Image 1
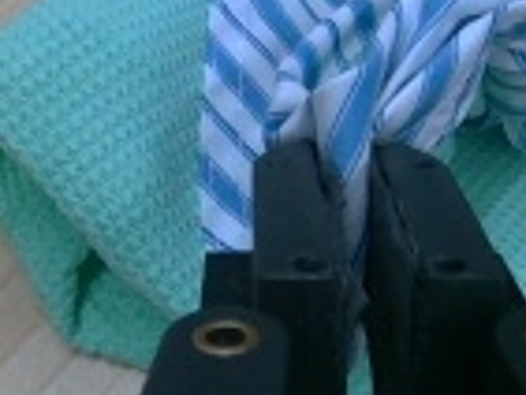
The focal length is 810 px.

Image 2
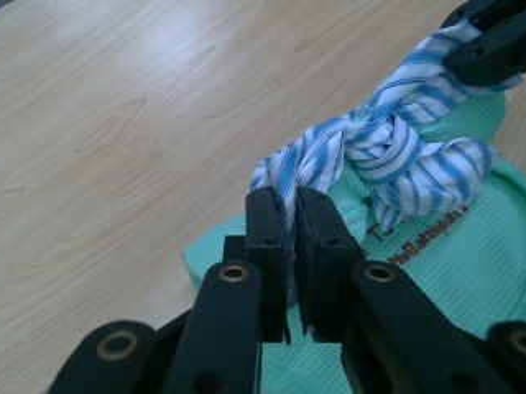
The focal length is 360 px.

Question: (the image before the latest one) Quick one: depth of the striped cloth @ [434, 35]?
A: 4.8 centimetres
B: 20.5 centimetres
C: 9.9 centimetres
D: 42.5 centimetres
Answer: C

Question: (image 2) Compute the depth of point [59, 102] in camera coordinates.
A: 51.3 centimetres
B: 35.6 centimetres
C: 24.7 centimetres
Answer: C

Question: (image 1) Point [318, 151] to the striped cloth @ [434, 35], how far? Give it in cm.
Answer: 2.1 centimetres

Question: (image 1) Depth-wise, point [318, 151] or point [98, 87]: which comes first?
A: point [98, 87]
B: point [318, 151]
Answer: B

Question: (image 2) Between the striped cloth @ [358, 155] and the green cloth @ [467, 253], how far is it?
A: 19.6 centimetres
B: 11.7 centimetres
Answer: B

